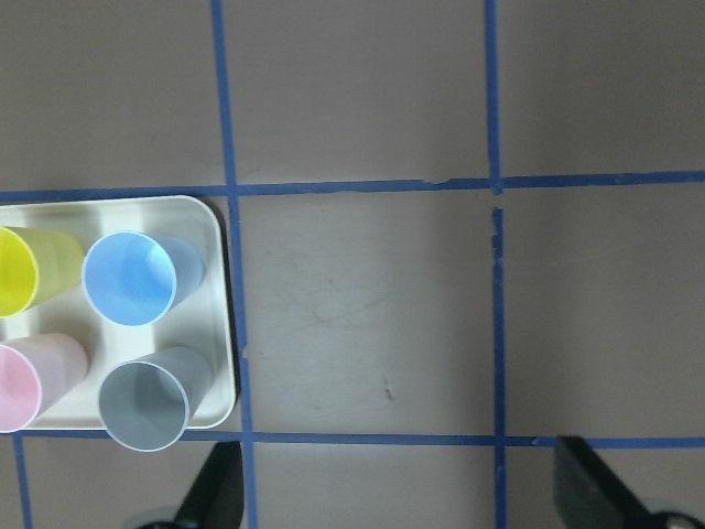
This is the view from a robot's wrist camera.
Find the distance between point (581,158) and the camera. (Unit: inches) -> Roughly 17.5in.
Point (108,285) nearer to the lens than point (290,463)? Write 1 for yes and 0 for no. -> 1
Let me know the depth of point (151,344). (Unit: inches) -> That's 19.4in.
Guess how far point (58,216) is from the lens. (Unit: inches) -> 19.2in, roughly.
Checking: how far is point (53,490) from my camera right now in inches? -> Looks like 20.5in.
